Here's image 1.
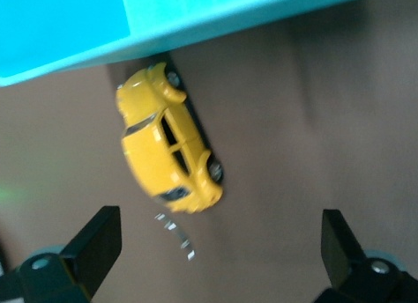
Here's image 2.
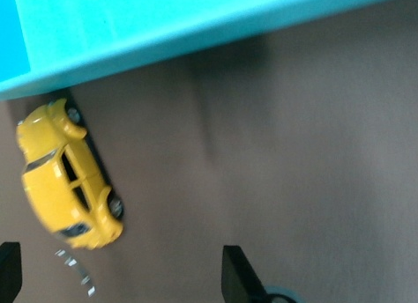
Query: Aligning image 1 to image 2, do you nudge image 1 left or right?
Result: Left
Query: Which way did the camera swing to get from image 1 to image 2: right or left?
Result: Right
